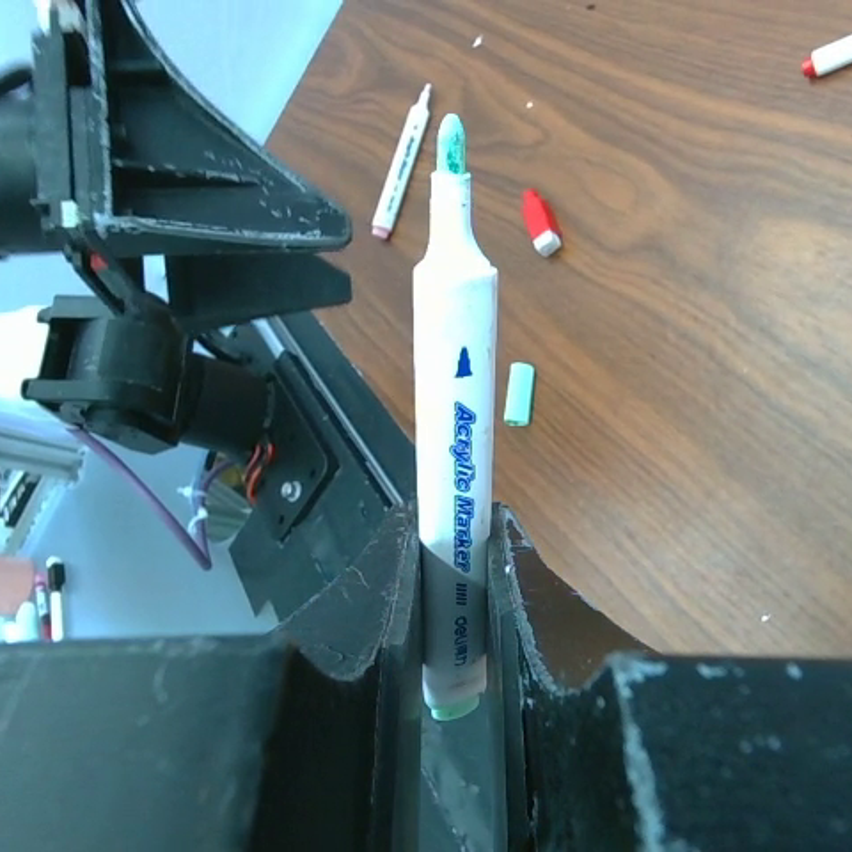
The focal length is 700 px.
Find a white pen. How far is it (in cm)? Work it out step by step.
Pixel: (407, 149)
Opposite edges: (378, 236), (429, 84)
Size in pixels = √((429 − 378)² + (236 − 84)²) = 160 px
Physical size ≈ 11.3 cm
Depth = focal length × physical size ÷ size in pixels = 700 × 11.3 ÷ 160 = 49.4 cm
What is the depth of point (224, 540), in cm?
50.7
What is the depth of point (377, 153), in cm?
51.0
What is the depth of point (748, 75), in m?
0.314
